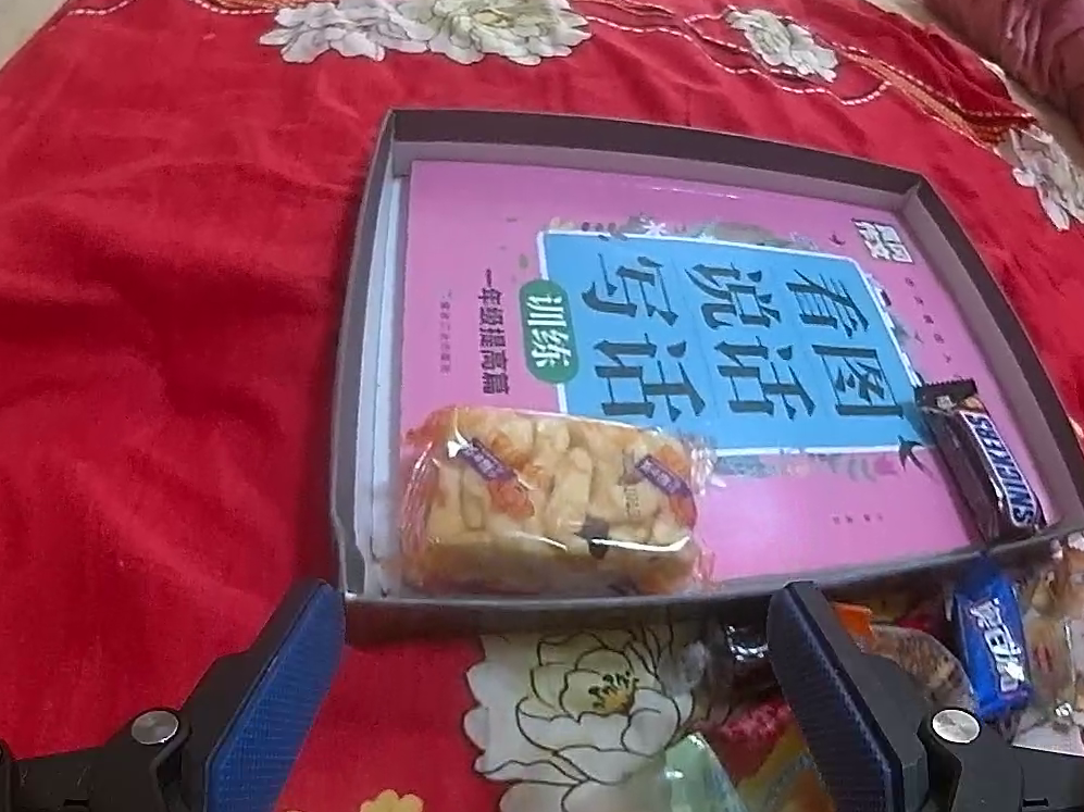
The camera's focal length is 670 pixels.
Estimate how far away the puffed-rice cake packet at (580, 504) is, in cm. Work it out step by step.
Physical size ≈ 8.5 cm
Edges: (399, 496), (697, 510)
Size in the image = √((697 - 399)² + (510 - 496)²) = 298 px
Distance = focal length × physical size / size in the image = 670 × 8.5 / 298 = 19.1 cm
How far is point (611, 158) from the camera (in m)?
0.319
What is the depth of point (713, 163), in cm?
32.9
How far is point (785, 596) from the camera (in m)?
0.109
